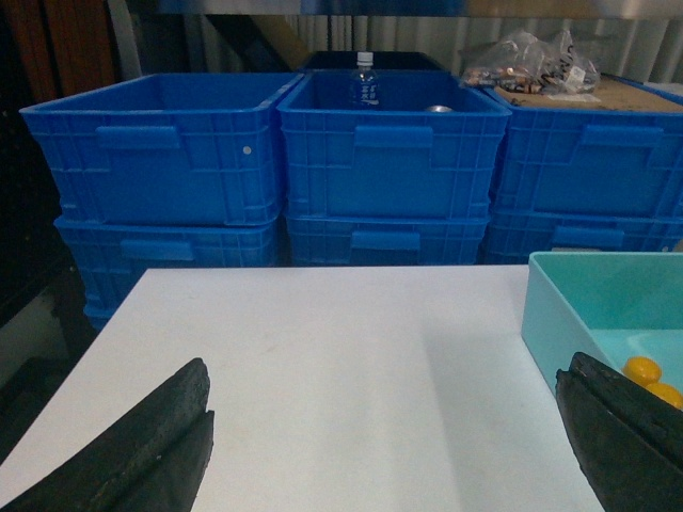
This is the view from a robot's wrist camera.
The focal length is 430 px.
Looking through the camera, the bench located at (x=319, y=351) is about 0.476 m away.
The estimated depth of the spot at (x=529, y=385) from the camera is 0.429 m.
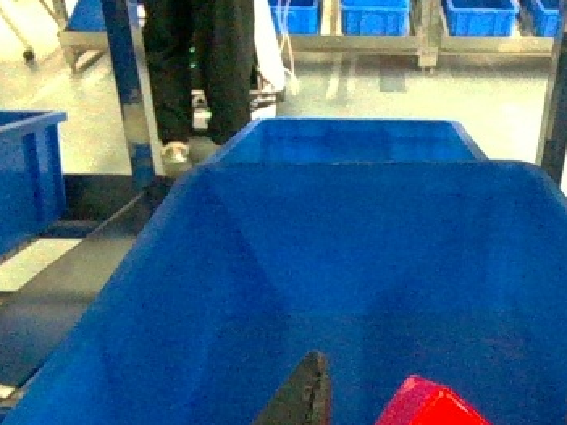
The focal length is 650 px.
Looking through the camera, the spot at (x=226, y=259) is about 0.637 m away.
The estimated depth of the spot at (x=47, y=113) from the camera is 1.075 m.
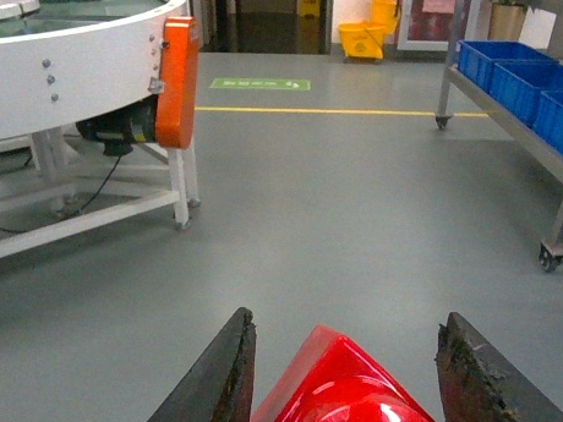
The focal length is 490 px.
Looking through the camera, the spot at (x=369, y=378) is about 0.084 m away.
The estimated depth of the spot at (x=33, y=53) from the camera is 1.272 m.
